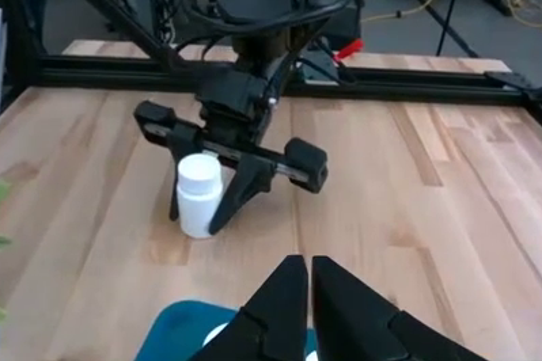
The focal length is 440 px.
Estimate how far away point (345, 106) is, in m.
0.62
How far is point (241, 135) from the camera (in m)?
0.41
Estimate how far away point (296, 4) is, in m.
0.37
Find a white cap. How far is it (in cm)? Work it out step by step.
Location: (199, 166)
Edge pixels: (178, 174), (220, 174)
Size in pixels = 220 - 178 = 42 px
Actual size: about 3.5 cm
Depth = focal length * actual size / size in pixels = 440 * 3.5 / 42 = 36.7 cm
